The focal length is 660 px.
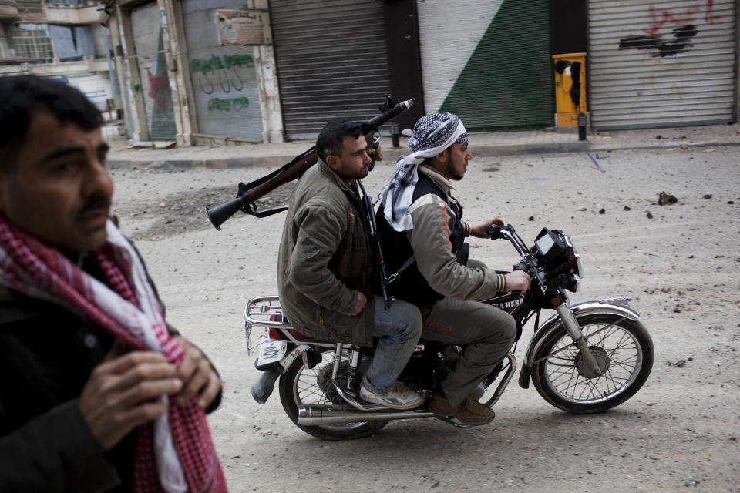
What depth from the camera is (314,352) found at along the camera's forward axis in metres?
3.64

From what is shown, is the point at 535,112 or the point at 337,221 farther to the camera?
the point at 535,112

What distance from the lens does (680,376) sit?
167 inches

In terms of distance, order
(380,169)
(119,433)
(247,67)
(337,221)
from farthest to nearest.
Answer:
1. (247,67)
2. (380,169)
3. (337,221)
4. (119,433)

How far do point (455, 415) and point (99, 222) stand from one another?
272 cm

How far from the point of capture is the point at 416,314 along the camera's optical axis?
3.34m

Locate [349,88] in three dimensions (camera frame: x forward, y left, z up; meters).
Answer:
(15.27, 0.48, 3.67)

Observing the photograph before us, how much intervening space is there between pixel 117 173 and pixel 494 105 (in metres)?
8.66

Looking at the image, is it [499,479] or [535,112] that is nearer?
[499,479]

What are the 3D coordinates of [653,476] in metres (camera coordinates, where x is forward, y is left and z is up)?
(3.26, -1.41, -1.14)

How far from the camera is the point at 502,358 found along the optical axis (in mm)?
3562

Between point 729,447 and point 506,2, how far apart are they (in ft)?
39.1

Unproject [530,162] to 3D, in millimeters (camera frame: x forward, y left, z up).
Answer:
(11406, -2796, 1455)

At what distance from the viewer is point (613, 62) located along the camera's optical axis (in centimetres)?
1335

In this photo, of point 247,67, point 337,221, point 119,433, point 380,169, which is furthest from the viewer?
point 247,67

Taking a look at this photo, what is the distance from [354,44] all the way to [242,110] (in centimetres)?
372

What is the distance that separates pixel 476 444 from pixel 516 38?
1167 centimetres

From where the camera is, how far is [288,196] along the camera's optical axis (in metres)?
10.4

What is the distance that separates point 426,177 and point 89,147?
2.27m

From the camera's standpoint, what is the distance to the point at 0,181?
1207mm

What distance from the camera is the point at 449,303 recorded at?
11.3 ft

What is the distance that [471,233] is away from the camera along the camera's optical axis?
3971 millimetres

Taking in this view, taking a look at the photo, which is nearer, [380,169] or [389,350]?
[389,350]
